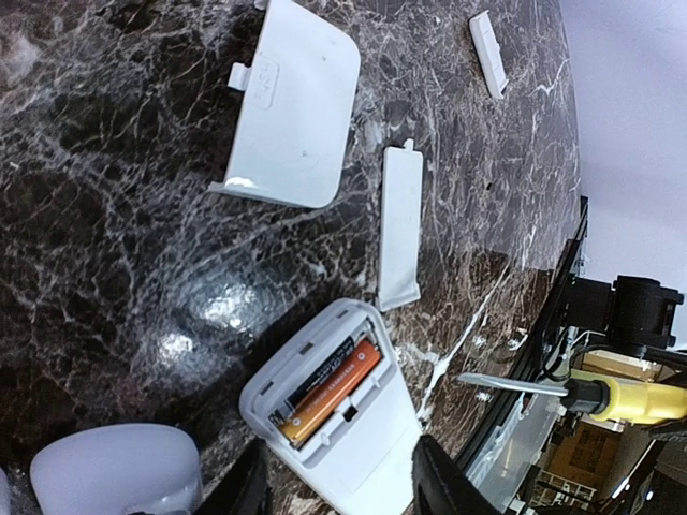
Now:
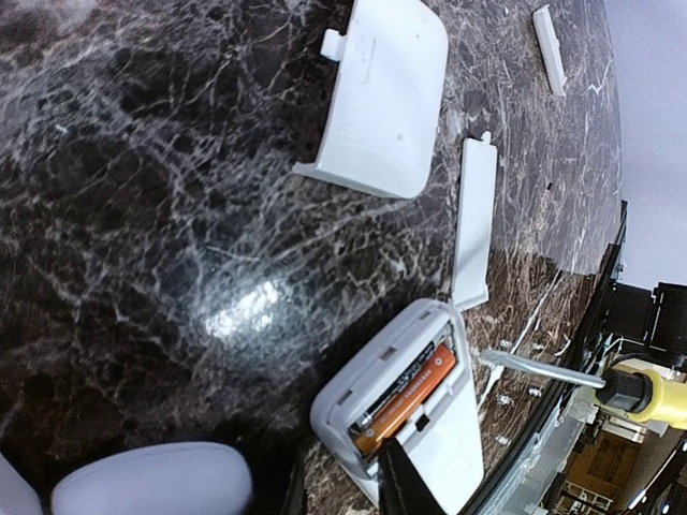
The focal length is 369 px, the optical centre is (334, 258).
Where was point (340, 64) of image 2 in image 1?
[245, 94]
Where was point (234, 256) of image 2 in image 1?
[160, 265]
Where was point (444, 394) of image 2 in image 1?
[371, 387]
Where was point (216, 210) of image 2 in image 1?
[143, 227]
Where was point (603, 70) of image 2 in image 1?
[556, 70]
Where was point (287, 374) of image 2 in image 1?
[215, 368]
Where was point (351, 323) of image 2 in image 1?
[274, 321]
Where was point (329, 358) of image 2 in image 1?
[254, 353]
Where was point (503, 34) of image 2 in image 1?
[433, 44]
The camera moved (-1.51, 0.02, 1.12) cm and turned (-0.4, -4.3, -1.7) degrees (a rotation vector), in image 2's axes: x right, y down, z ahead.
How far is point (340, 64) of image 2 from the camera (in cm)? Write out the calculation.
Match in image 1: (245, 94)
Lens distortion: too large to triangulate
Depth ≈ 6.8 cm
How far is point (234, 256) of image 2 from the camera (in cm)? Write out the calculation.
Match in image 1: (160, 265)
Lens distortion: too large to triangulate
Depth ≈ 7.3 cm
